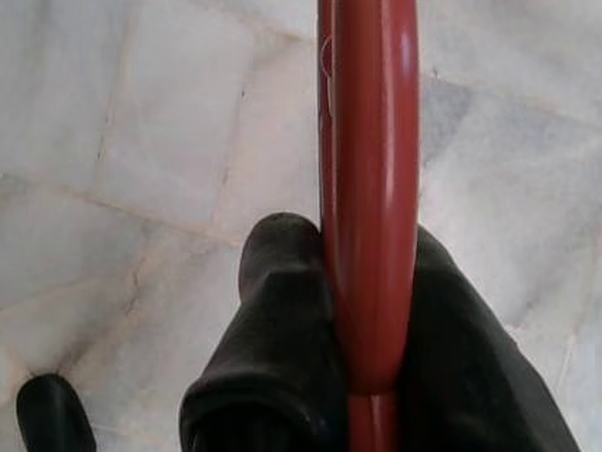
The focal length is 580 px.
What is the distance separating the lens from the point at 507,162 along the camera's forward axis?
0.68 m

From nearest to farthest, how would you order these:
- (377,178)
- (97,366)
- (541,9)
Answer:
(377,178) → (97,366) → (541,9)

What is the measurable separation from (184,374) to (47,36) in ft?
1.38

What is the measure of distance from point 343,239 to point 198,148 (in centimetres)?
60.1

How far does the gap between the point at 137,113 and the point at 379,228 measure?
62.8 cm

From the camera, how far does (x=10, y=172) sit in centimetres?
62.5

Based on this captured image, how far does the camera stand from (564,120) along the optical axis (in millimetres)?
688

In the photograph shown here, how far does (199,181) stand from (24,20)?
0.28 metres

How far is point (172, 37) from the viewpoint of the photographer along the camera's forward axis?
25.81 inches

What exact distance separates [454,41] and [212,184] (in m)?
0.33

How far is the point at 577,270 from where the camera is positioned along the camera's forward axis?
671 millimetres

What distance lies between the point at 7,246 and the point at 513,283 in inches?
22.25

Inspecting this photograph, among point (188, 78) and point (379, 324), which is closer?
point (379, 324)

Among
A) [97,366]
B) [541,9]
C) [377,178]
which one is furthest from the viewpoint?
[541,9]

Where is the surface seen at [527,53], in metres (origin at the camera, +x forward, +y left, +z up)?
(0.693, -0.263, 0.202)

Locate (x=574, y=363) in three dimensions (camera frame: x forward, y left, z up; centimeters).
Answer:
(65.9, -30.0, -15.2)

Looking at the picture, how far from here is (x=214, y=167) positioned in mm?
641

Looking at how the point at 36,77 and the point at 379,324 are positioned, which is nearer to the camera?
the point at 379,324

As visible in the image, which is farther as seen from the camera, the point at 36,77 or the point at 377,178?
the point at 36,77

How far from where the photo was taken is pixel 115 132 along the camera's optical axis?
63.8cm

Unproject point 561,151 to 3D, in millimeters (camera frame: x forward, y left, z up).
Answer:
(683, -297, 86)

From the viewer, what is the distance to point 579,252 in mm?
673

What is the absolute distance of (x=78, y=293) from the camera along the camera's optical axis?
0.61m
